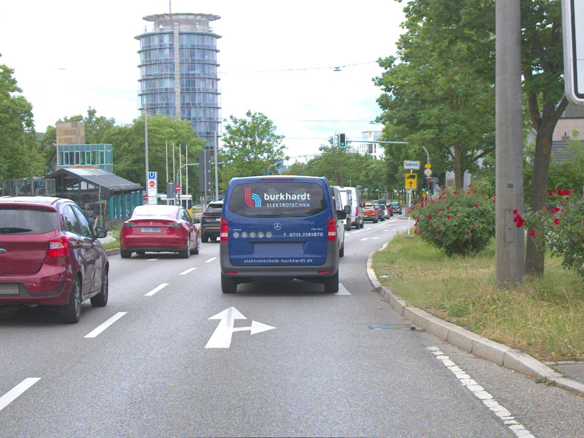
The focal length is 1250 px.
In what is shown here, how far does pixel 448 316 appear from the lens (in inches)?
559

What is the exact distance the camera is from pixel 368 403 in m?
9.25

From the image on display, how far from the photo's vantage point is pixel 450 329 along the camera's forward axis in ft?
43.1

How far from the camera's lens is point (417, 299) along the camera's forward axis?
54.1ft

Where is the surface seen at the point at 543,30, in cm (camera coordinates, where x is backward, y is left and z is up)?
(-1734, -348, 259)

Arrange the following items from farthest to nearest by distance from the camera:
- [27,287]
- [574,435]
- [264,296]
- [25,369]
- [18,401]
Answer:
[264,296]
[27,287]
[25,369]
[18,401]
[574,435]

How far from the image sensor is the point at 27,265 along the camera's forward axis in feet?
46.0

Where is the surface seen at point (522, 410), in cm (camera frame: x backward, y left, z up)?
(-891, -164, -135)

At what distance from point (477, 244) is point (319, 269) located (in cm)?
1000

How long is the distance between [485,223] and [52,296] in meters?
15.0

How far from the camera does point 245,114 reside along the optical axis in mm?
79868

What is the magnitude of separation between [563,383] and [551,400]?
0.54 metres

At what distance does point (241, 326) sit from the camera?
48.3 feet

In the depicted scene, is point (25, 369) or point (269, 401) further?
point (25, 369)

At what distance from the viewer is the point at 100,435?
7.92m

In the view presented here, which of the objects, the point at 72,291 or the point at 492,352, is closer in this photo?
the point at 492,352

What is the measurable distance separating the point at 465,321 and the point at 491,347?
89.2 inches

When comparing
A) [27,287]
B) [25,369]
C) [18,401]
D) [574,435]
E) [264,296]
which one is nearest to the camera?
[574,435]

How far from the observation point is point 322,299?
18627 millimetres

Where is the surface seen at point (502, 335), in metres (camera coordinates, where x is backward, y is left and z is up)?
(-11.99, -2.01, -1.11)

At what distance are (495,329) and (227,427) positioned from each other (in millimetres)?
4897

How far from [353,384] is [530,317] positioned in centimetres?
328
